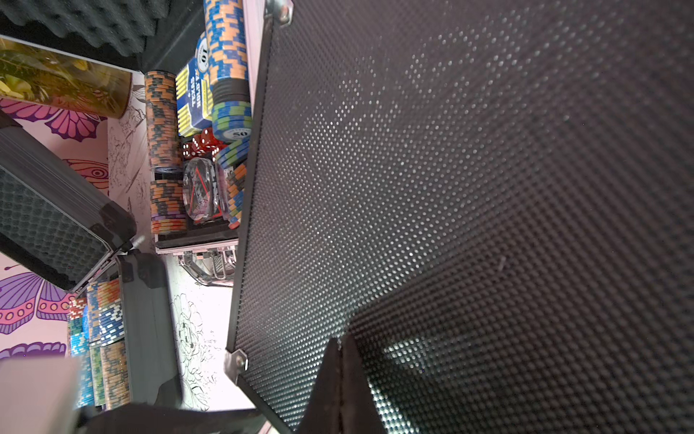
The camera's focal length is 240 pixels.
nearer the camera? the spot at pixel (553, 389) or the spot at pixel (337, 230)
the spot at pixel (553, 389)
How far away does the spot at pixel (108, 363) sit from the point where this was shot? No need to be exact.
0.30 metres
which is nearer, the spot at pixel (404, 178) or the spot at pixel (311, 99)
the spot at pixel (404, 178)
